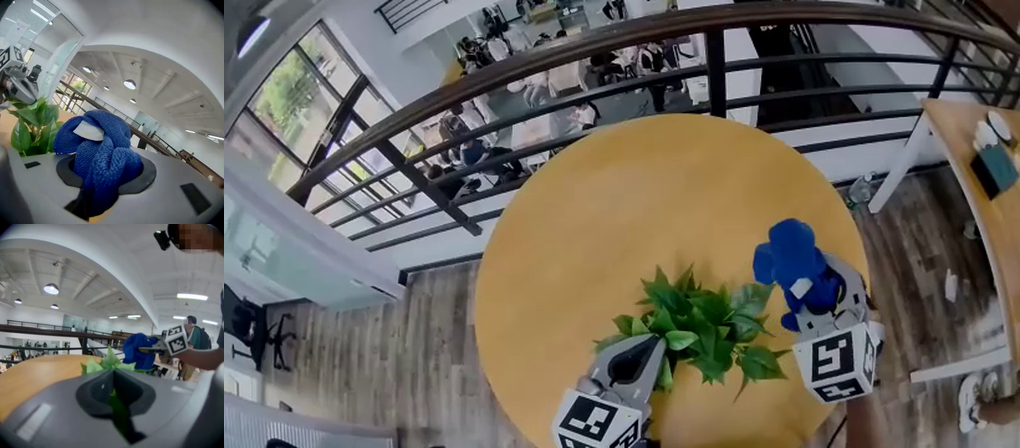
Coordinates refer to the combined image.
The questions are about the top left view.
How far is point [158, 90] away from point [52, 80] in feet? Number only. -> 17.7
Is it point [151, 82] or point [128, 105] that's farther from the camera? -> point [128, 105]
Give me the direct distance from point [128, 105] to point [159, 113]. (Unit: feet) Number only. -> 9.3
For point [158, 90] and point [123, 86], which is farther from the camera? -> point [123, 86]
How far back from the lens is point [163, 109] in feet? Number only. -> 16.8
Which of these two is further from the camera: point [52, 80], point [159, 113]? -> point [159, 113]
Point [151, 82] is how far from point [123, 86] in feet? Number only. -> 8.0
